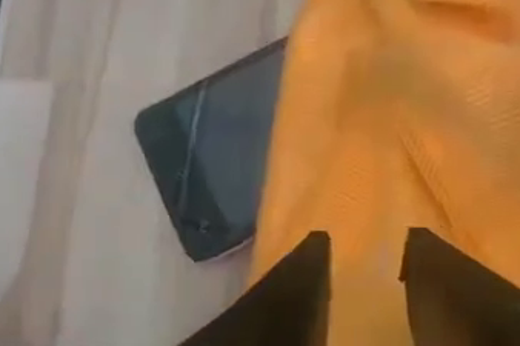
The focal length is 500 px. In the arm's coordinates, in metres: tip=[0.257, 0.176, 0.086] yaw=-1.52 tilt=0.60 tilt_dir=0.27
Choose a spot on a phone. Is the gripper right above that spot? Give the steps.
Phone: pixel (202, 129)
Going straight down, the gripper lands at: (379, 259)
Gap right in the image ≈ -0.075 m
Gap up in the image ≈ 0.056 m
Image right, in the arm's axes = (cos(yaw), sin(yaw)) = (cos(-1.52), sin(-1.52)) = (0.051, -0.999)
Image up, in the arm's axes = (-sin(yaw), cos(yaw)) = (0.999, 0.051)
Move = gap right × image right + gap up × image up = -0.075 × (0.051, -0.999) + 0.056 × (0.999, 0.051) = (0.052, 0.078) m
Goal = tip + move = (0.257, 0.176) + (0.052, 0.078) = (0.309, 0.254) m
Distance to move = √(0.052² + 0.078²) = 0.094 m
Lined up (within 0.02 m)? 0.094 ≥ 0.02, so no
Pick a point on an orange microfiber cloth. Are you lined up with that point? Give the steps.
Orange microfiber cloth: pixel (499, 120)
Going straight down, the gripper lands at: (379, 259)
Gap right in the image ≈ 0.046 m
Gap up in the image ≈ 0.049 m
Image right, in the arm's axes = (cos(yaw), sin(yaw)) = (cos(-1.52), sin(-1.52)) = (0.051, -0.999)
Image up, in the arm's axes = (-sin(yaw), cos(yaw)) = (0.999, 0.051)
Move = gap right × image right + gap up × image up = 0.046 × (0.051, -0.999) + 0.049 × (0.999, 0.051) = (0.051, -0.043) m
Goal = tip + move = (0.257, 0.176) + (0.051, -0.043) = (0.308, 0.133) m
Distance to move = √(0.051² + (-0.043)²) = 0.067 m
Lined up (within 0.02 m)? 0.067 ≥ 0.02, so no
